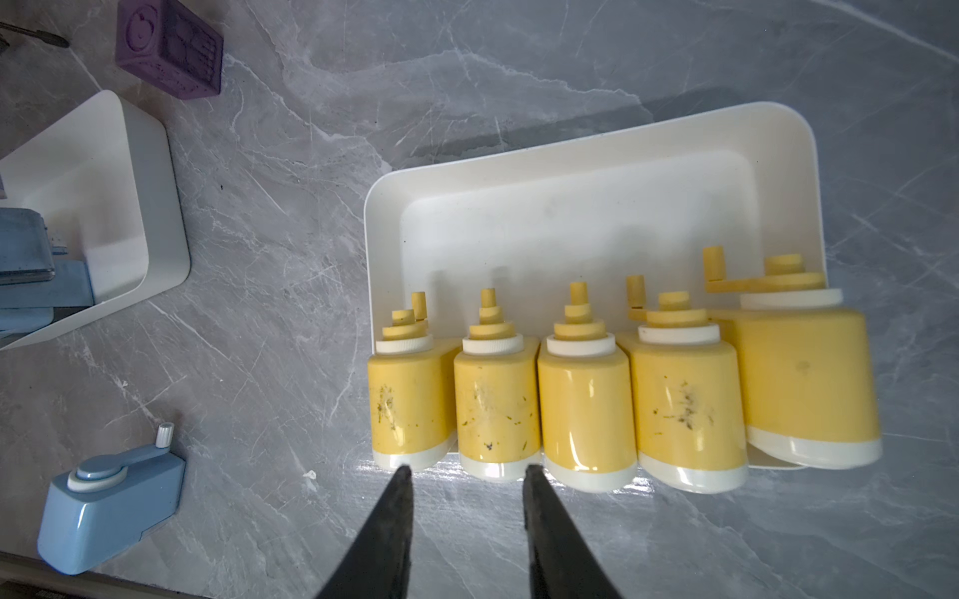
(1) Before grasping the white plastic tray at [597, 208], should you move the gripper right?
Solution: Yes
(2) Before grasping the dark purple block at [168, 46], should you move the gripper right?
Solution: No
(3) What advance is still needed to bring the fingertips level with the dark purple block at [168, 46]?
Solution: 29 centimetres
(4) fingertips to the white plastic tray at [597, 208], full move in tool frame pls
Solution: Right: 9 centimetres; up: 3 centimetres; forward: 18 centimetres
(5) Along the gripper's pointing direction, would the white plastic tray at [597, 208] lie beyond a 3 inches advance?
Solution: Yes
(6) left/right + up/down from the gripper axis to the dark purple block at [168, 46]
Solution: Left: 27 centimetres; up: 14 centimetres
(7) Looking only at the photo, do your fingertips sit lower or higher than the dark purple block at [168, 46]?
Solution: Lower
